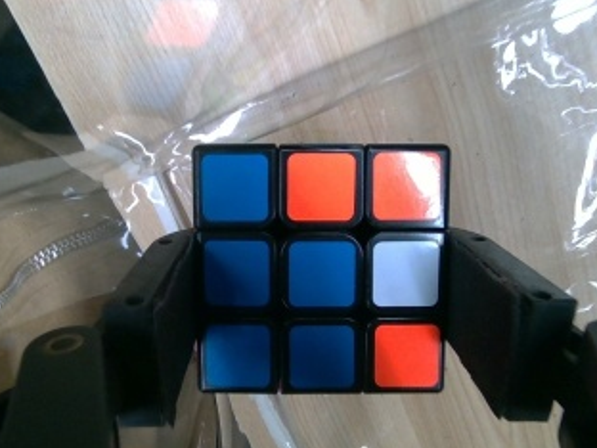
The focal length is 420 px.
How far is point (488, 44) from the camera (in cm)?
14.1
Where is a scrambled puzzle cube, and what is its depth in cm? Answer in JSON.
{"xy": [320, 270], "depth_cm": 9.3}
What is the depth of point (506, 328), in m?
0.071
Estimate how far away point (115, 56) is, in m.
0.160
